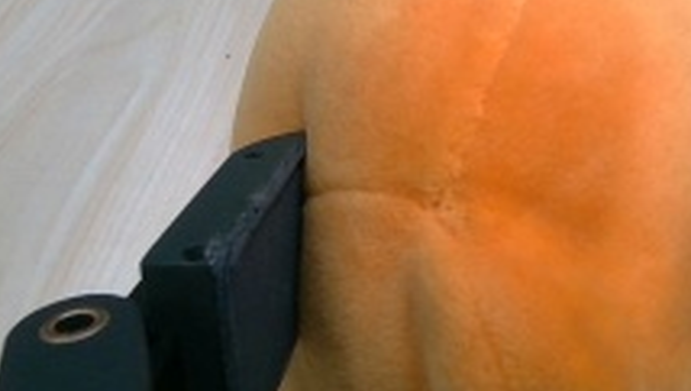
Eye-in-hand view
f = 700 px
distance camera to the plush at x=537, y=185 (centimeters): 7.9
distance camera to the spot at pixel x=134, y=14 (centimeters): 25.5
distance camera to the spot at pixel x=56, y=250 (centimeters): 20.3
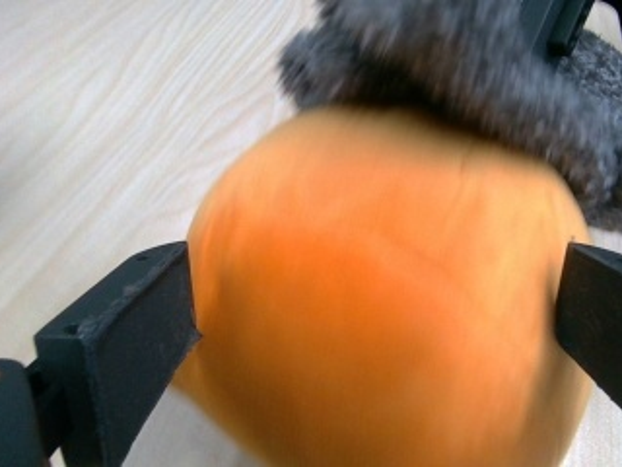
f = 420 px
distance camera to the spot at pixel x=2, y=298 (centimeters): 20.1
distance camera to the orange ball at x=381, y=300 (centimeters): 9.0
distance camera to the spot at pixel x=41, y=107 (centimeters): 29.3
